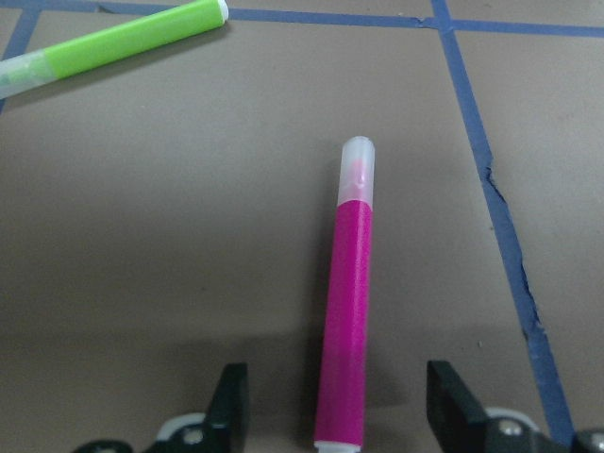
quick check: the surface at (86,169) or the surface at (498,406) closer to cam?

the surface at (498,406)

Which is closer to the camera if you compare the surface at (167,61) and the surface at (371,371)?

the surface at (371,371)

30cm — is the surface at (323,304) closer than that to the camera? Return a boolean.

true

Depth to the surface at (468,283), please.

18.6cm

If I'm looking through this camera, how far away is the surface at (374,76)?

24.2cm

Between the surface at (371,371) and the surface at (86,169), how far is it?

15.2cm

